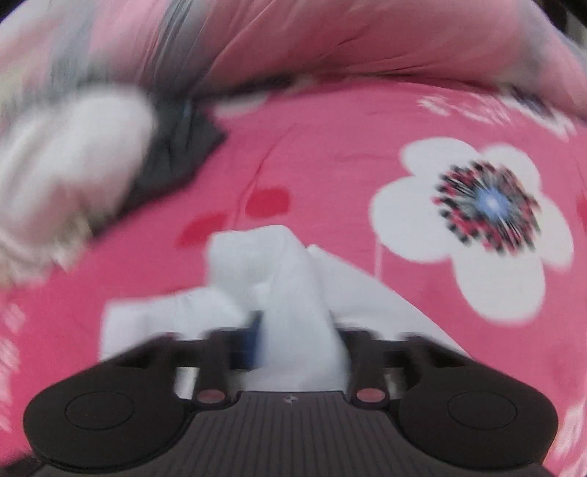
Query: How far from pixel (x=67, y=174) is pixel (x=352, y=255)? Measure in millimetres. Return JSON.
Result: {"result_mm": 303}
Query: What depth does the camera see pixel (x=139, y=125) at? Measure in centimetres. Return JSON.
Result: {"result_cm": 25.9}
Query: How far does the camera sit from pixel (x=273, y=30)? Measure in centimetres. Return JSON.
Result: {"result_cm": 29.7}
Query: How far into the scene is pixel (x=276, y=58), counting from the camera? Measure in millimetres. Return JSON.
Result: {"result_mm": 349}
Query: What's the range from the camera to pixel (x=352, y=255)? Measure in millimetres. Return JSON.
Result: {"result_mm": 210}
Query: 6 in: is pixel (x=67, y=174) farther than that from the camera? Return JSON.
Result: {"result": true}
